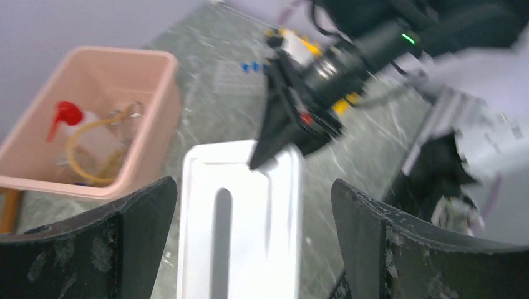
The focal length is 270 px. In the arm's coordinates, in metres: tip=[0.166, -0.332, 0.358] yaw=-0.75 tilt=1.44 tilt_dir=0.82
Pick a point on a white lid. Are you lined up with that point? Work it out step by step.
White lid: pixel (252, 270)
Going straight down, the gripper lands at: (257, 249)
Error right in the image ~ -0.006 m
Error up in the image ~ -0.020 m
Image right, in the arm's axes = (cos(yaw), sin(yaw)) = (cos(-0.75), sin(-0.75)) = (0.732, -0.682)
Image up, in the arm's axes = (-sin(yaw), cos(yaw)) = (0.682, 0.732)
Move = error right * image right + error up * image up = -0.006 * (0.732, -0.682) + (-0.020) * (0.682, 0.732) = (-0.018, -0.011) m
Goal = tip + move = (0.166, -0.332) + (-0.018, -0.011) = (0.148, -0.343) m
Length of the move = sqrt((-0.018)**2 + (-0.011)**2) = 0.021 m
Lined up (within 0.02 m)? 0.021 >= 0.02, so no
